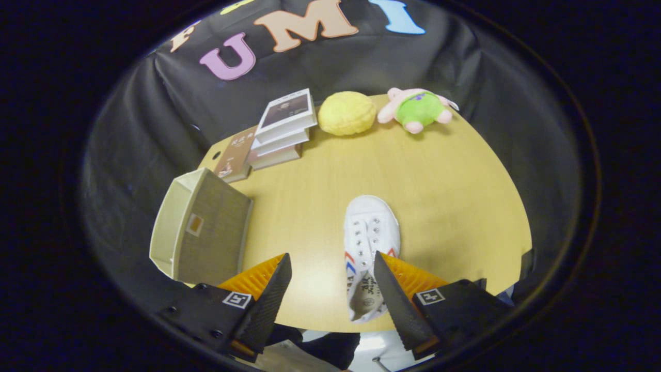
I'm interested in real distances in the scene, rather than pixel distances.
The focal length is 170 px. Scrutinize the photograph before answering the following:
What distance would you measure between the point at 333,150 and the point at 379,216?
0.268m

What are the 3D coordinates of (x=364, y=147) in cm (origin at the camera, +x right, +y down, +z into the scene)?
(7.8, -13.3, 41.6)

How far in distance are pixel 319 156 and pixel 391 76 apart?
1.796ft

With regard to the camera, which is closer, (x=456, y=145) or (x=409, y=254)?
(x=409, y=254)

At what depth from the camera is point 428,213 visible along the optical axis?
281 millimetres

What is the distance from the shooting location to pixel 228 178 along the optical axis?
0.464 m

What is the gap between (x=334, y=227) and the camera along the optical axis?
32.3cm

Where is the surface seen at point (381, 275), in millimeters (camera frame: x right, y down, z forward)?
(38, 76, 118)

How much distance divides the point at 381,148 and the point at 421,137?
118mm

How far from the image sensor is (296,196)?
0.391m

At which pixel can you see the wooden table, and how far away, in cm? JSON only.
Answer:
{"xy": [454, 196], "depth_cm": 27.9}

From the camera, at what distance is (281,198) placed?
0.400 m

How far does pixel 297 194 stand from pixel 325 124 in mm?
222

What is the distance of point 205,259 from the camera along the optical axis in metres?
0.227

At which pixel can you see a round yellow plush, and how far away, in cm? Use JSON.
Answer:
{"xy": [346, 113], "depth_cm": 38.4}

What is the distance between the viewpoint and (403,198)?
313mm

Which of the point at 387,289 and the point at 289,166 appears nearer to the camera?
the point at 387,289

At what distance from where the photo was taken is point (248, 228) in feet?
1.227

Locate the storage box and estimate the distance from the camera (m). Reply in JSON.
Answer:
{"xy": [206, 232], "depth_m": 0.249}

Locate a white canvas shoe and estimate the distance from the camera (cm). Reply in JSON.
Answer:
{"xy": [371, 232], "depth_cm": 24.2}

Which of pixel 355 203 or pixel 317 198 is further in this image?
pixel 317 198
